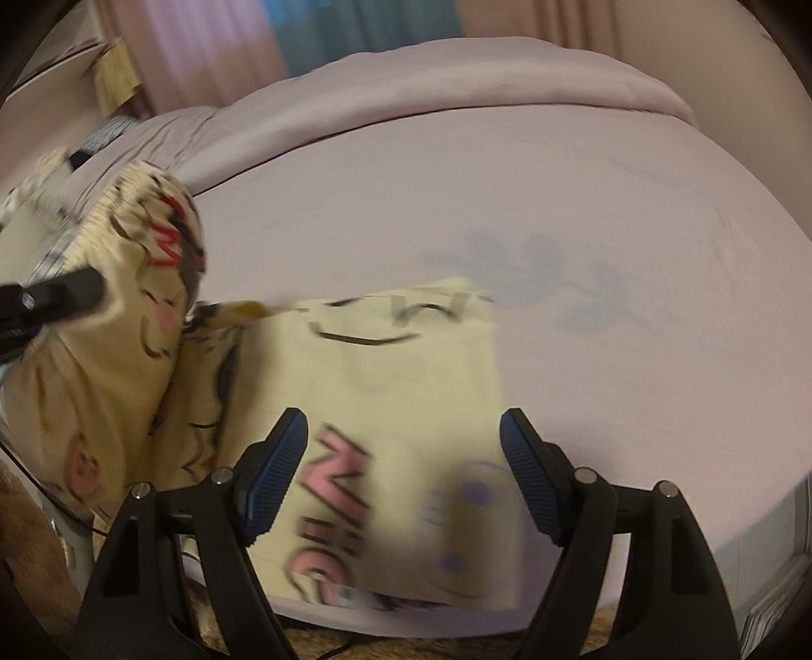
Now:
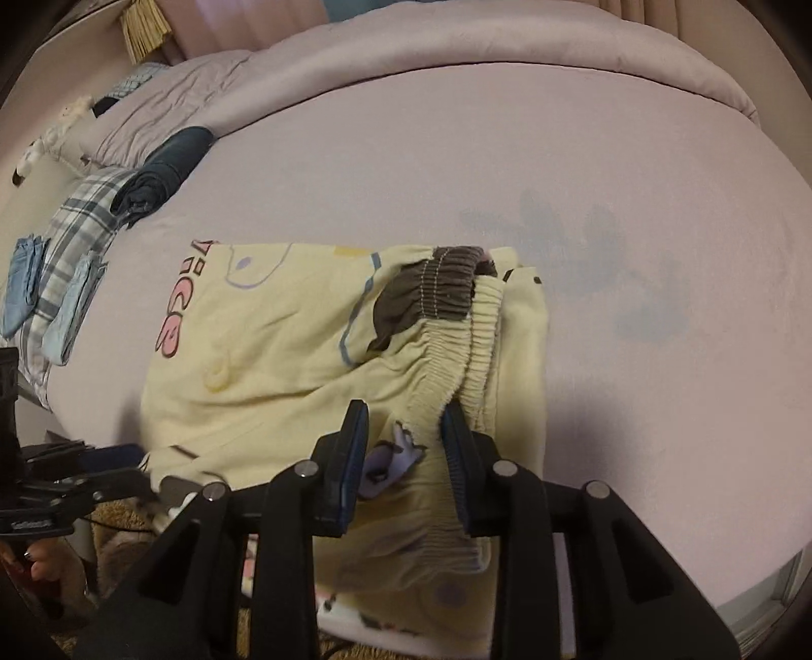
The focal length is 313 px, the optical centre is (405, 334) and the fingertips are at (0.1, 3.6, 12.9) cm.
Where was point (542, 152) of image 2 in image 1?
[485, 194]
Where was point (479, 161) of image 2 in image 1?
[431, 210]
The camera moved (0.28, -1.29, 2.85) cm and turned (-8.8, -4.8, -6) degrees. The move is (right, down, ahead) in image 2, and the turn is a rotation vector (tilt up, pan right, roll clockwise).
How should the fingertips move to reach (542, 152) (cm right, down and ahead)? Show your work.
Same point in image 1: (485, 194)
Lens distortion: too large to triangulate
Estimated depth ~ 18.1 cm
Right of the camera ~ 9.9 cm
Down from the camera ~ -13.1 cm
Offset = (right, down, depth) - fingertips = (9.9, -13.1, 18.1) - (0.1, 3.6, 12.9) = (9.8, -16.7, 5.2) cm
Between the fingers? no
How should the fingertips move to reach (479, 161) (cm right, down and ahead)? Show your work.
Same point in image 1: (431, 210)
Lens distortion: too large to triangulate
Estimated depth ~ 19.2 cm
Right of the camera ~ 5.3 cm
Down from the camera ~ -12.2 cm
Offset = (right, down, depth) - fingertips = (5.3, -12.2, 19.2) - (0.1, 3.6, 12.9) = (5.2, -15.8, 6.3) cm
Between the fingers? no
